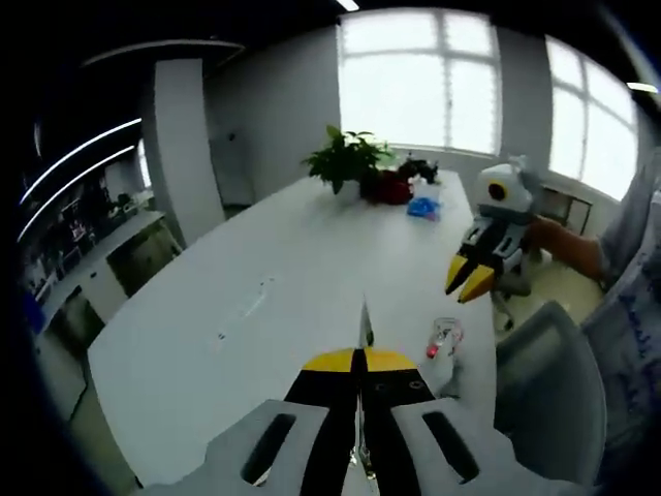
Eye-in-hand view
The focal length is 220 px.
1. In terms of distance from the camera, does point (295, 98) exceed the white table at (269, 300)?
Yes.
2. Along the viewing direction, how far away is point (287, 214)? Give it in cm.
100.1 cm.
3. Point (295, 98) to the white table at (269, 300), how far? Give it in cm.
243.0 cm.
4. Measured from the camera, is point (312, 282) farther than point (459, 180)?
No.
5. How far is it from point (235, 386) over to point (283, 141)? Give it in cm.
264.3 cm.
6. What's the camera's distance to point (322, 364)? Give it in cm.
8.8 cm.
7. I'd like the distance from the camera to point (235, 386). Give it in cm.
32.5 cm.
